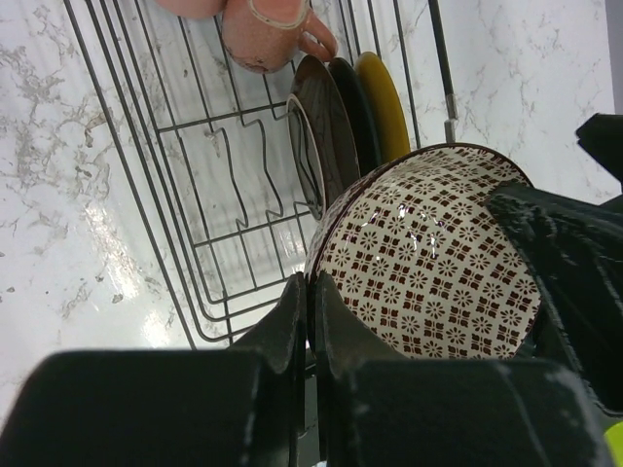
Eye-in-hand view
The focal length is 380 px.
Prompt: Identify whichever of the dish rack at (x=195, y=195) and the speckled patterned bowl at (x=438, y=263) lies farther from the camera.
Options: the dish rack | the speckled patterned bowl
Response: the dish rack

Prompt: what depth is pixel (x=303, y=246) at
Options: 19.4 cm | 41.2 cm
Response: 41.2 cm

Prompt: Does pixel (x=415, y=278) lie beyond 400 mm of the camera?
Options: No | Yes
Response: No

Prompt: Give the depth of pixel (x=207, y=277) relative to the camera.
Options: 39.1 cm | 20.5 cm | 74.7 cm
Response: 39.1 cm

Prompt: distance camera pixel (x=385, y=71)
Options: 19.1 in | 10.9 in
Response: 10.9 in

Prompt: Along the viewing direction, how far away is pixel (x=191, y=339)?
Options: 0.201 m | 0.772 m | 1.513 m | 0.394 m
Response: 0.394 m

